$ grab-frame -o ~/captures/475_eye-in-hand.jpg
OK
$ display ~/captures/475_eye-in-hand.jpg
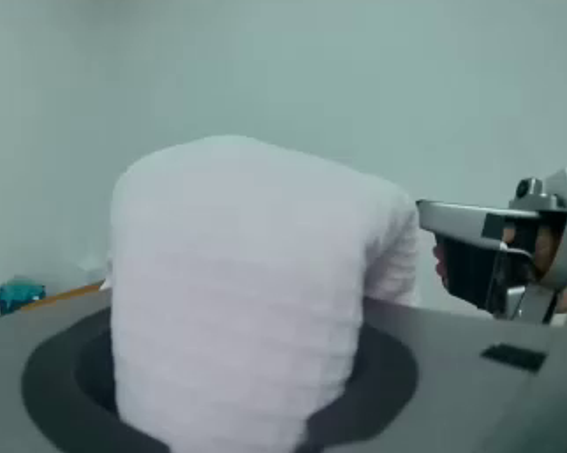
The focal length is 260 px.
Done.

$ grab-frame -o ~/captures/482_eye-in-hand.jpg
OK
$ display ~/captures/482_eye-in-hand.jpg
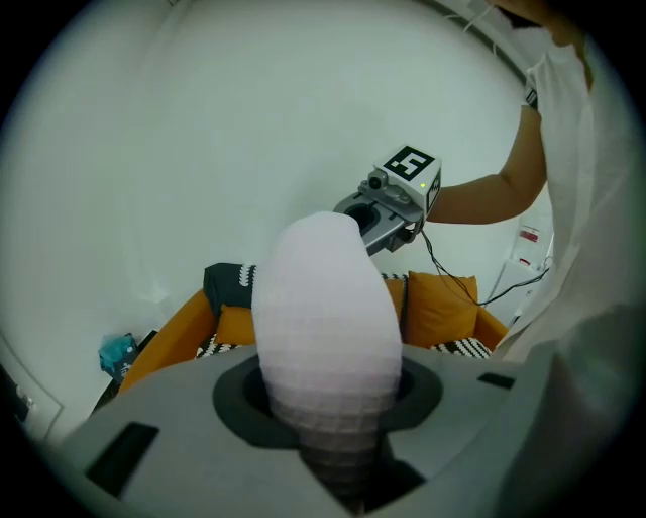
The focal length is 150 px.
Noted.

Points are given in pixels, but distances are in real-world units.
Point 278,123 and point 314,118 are 6.1 inches apart.
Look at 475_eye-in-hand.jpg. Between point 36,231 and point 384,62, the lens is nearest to point 384,62.
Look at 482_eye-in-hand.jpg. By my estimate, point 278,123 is 19.8 inches from the camera.
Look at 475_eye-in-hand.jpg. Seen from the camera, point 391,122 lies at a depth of 35.2 inches.
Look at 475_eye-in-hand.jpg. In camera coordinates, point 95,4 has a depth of 39.0 inches.
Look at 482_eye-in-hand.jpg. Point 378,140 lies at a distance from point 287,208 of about 20.4 inches.
